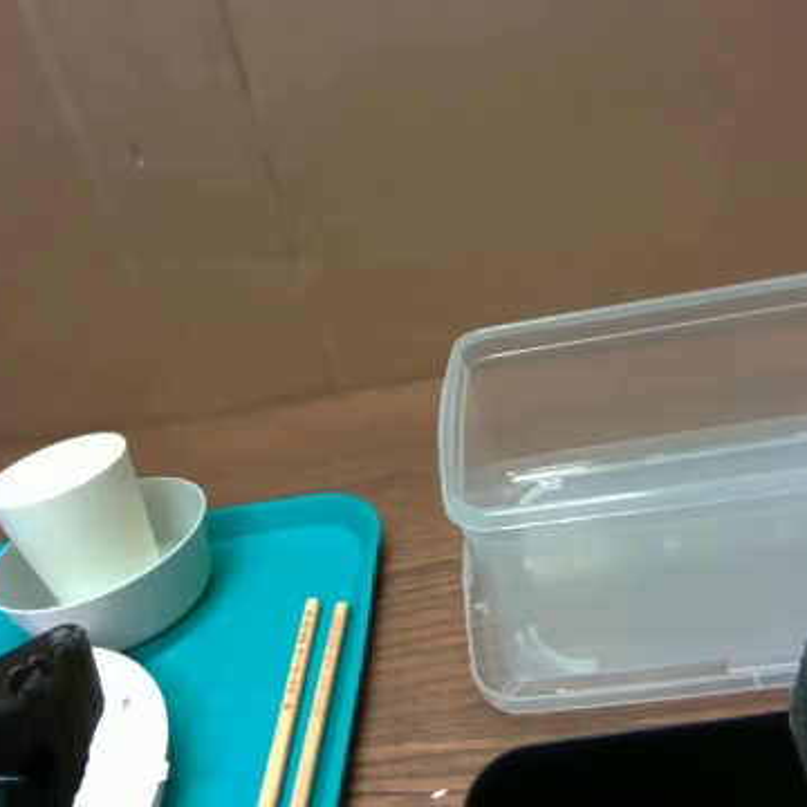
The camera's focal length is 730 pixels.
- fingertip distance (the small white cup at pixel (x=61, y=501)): 33.5 centimetres
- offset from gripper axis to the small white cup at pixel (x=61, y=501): left 19.5 centimetres, down 12.8 centimetres
